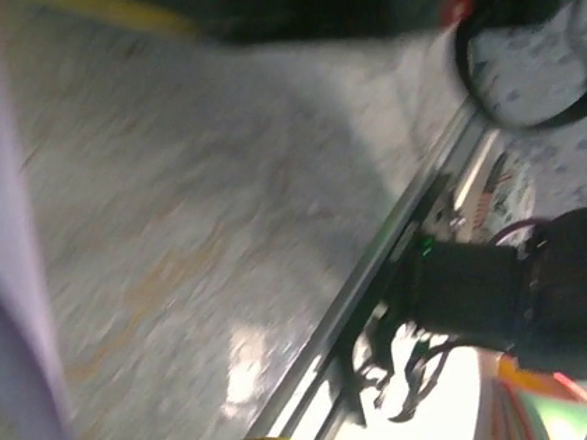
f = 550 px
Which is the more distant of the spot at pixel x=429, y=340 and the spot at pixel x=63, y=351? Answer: spot at pixel x=429, y=340
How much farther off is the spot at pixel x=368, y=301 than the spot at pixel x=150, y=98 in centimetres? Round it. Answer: 15
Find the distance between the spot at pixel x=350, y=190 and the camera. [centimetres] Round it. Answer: 29
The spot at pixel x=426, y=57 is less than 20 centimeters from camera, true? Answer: no
